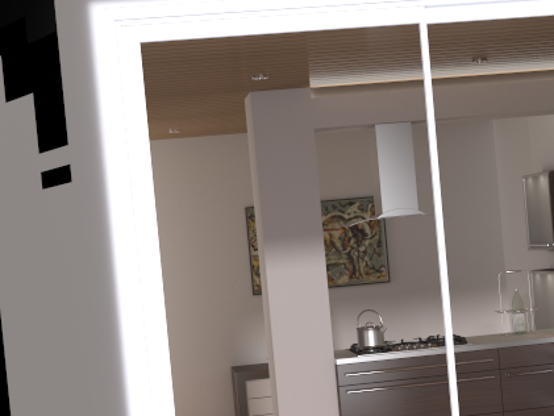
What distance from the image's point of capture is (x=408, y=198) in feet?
25.8

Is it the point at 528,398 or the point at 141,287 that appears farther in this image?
the point at 528,398

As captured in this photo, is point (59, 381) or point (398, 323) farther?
point (398, 323)

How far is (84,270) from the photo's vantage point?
4.13 m

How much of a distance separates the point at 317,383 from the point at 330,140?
354 cm

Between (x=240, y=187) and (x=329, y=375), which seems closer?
(x=329, y=375)

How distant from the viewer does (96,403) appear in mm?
4116

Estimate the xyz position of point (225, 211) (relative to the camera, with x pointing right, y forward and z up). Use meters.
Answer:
(-0.47, 10.60, -0.03)

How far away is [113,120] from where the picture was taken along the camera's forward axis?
4.16m

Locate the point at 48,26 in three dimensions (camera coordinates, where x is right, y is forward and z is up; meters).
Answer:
(-0.80, 4.14, 0.63)

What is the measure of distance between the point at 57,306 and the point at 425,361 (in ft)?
13.3

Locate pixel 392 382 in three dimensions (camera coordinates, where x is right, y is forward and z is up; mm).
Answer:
(767, 7665, -1154)

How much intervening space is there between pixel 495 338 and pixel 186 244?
3486mm

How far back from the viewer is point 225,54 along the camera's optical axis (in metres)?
6.08

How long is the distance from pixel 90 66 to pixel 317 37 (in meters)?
1.89

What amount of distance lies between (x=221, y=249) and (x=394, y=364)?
128 inches

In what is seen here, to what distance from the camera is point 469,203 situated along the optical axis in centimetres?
1086

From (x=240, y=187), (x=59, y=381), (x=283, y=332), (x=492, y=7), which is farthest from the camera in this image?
(x=240, y=187)

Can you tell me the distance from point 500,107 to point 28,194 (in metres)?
4.51

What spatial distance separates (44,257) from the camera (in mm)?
4110

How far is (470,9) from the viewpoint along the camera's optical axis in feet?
14.4

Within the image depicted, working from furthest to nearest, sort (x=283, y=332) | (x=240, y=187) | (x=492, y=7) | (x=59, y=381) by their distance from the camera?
(x=240, y=187) > (x=283, y=332) > (x=492, y=7) > (x=59, y=381)

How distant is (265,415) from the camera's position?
32.9ft
